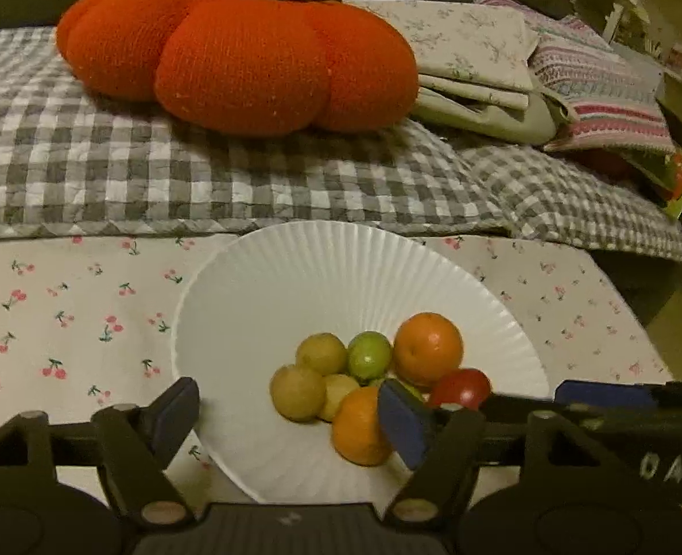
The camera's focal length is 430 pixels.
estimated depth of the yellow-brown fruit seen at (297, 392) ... 19.6 cm
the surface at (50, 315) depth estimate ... 21.6 cm
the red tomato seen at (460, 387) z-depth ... 20.9 cm
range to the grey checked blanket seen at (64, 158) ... 25.8 cm
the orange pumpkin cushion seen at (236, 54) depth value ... 26.4 cm
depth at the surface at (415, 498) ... 6.6 cm
